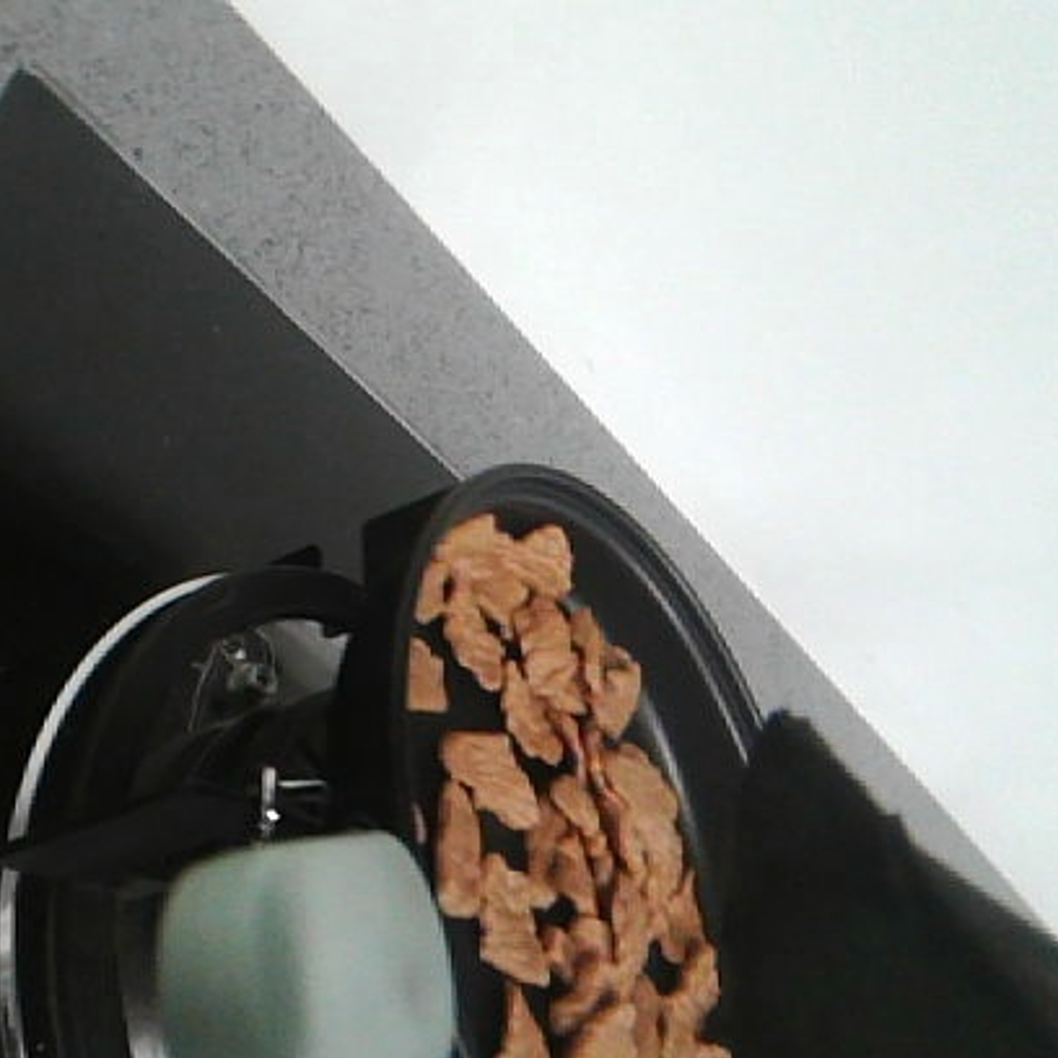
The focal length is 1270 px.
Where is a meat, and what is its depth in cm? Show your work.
Location: (478, 758)
Edges: (466, 732), (514, 827)
Span in pixels = √((514 - 466)² + (827 - 732)²) = 106 px
Physical span ≈ 2.2 cm
Distance = focal length × physical span / span in pixels = 1270 × 2.2 / 106 = 26.4 cm
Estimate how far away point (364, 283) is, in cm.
42.3
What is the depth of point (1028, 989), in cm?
7.6
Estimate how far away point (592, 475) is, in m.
0.52
